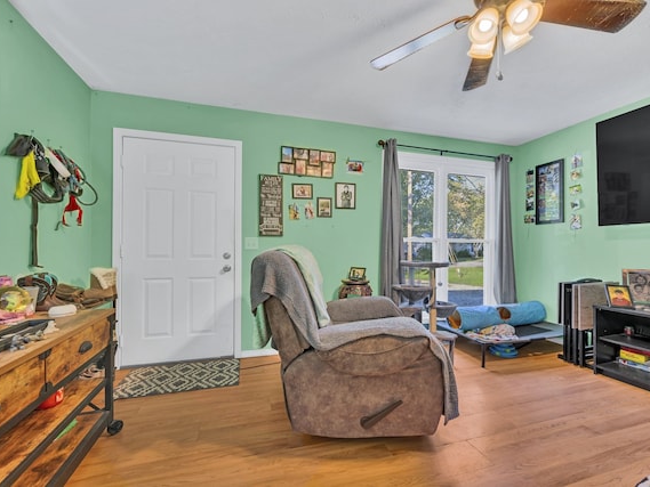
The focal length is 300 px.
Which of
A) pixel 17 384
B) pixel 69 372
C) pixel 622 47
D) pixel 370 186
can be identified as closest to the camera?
pixel 17 384

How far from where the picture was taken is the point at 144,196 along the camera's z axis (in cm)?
265

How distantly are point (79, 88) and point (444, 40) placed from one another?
105 inches

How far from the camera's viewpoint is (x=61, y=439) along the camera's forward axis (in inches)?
56.9

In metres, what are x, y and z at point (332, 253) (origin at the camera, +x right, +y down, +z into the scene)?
(0.08, 0.10, 3.13)

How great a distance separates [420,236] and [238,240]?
205 cm

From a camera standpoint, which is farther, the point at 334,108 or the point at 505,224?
the point at 505,224

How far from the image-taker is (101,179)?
2568 mm

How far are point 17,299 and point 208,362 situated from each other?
1613 mm

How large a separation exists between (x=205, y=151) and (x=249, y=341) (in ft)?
5.95

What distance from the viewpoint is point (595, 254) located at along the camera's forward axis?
2.96 metres

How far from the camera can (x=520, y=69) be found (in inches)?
85.2

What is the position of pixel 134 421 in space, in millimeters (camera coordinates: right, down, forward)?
(-1132, 1058, 1830)

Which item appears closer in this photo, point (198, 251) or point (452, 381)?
point (452, 381)

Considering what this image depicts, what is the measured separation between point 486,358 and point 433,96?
2414mm

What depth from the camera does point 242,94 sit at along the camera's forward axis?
259 cm

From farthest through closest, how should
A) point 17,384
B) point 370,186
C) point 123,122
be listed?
point 370,186 > point 123,122 > point 17,384

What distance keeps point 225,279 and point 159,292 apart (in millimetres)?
553

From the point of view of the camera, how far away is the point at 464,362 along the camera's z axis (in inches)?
108

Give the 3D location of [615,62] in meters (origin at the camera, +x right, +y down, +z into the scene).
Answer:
(2.01, -1.26, 2.07)

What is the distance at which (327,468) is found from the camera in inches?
56.0

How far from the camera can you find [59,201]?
6.60 feet
